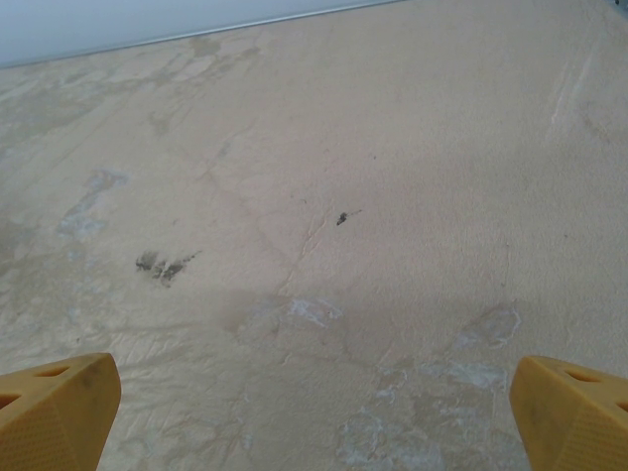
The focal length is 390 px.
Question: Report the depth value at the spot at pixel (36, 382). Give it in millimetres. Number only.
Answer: 77

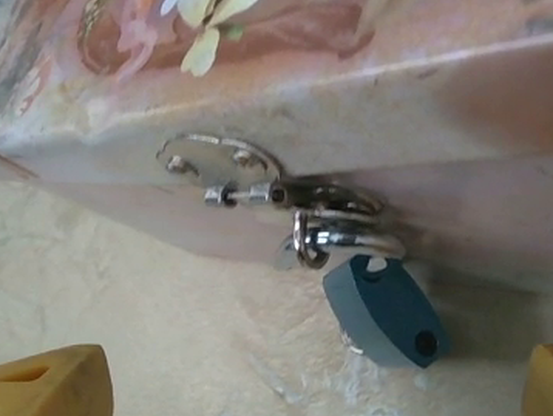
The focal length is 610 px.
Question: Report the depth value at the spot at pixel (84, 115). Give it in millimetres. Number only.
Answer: 104

